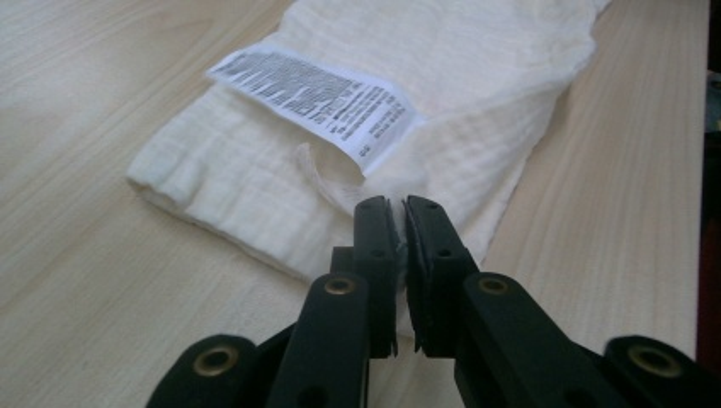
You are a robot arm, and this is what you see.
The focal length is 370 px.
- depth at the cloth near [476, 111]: 0.147 m.
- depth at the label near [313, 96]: 0.148 m.
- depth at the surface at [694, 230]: 0.154 m.
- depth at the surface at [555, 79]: 0.166 m.
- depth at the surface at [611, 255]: 0.143 m.
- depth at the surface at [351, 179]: 0.120 m.
